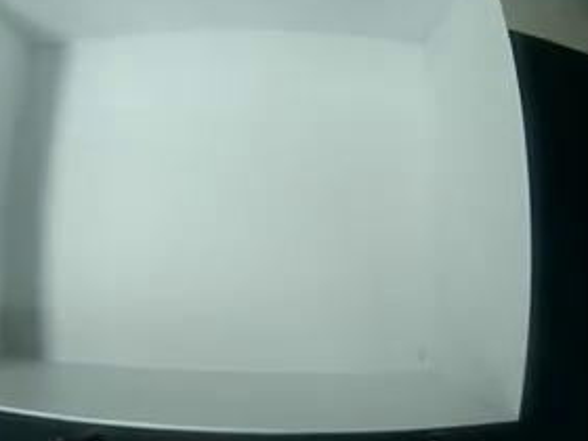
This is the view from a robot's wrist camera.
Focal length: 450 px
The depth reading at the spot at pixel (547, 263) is 0.359 metres.
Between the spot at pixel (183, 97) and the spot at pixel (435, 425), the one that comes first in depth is the spot at pixel (435, 425).
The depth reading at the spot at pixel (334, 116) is 0.360 metres.
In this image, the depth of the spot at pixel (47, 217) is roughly 0.332 metres.
